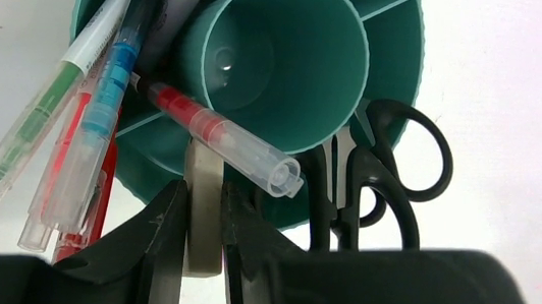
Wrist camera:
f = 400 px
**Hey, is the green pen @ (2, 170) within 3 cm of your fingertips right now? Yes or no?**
no

